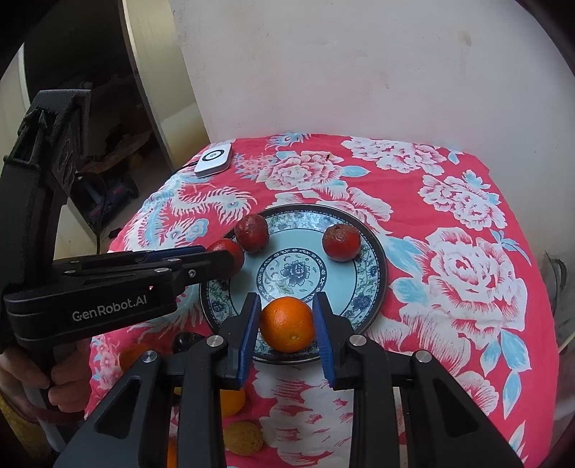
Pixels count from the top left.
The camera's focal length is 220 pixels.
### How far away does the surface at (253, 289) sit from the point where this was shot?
about 17.2 centimetres

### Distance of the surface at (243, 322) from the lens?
about 9.3 centimetres

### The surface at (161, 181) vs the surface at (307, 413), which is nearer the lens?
the surface at (307, 413)

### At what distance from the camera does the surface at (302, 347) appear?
about 11.7 centimetres

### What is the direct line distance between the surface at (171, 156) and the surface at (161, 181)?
about 40.1 centimetres

